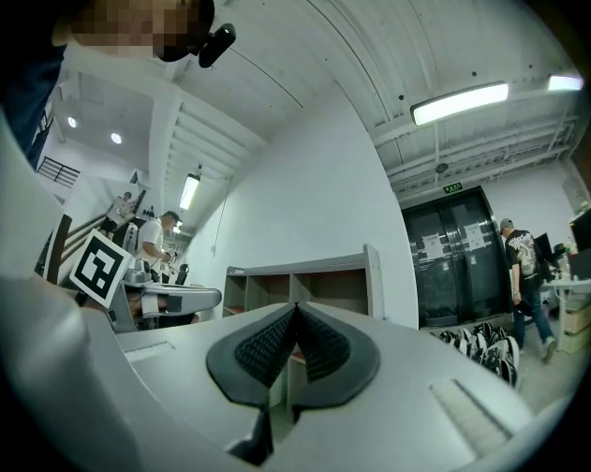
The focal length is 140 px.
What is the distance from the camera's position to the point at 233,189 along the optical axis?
180.0 centimetres

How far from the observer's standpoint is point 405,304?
0.313 metres

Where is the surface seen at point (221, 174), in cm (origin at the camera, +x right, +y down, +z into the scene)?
(-124.0, -102.4, 210.4)

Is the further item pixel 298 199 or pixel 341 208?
pixel 298 199

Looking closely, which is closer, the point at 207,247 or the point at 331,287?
the point at 331,287

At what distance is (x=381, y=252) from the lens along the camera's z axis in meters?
0.404

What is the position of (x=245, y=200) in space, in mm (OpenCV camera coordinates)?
(-494, -348, 1341)

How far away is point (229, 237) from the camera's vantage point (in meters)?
1.378

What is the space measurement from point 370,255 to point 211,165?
2.471m

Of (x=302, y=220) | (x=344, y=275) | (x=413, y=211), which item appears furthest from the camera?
(x=413, y=211)

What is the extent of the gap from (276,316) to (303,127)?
4.275ft

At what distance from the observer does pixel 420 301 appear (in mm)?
1938

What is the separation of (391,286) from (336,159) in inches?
24.23

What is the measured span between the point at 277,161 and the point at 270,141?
553mm

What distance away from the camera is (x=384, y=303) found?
0.346 metres

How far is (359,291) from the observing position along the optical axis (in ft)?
1.355

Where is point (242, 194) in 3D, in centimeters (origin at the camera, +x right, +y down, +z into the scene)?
(-59.2, -46.1, 147.8)

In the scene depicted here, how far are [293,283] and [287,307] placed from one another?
14.63 inches

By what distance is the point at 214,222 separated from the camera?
2025 millimetres

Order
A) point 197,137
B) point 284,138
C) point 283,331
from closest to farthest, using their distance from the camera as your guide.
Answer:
point 283,331
point 284,138
point 197,137

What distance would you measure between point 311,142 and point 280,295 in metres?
0.952

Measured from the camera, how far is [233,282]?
871 millimetres
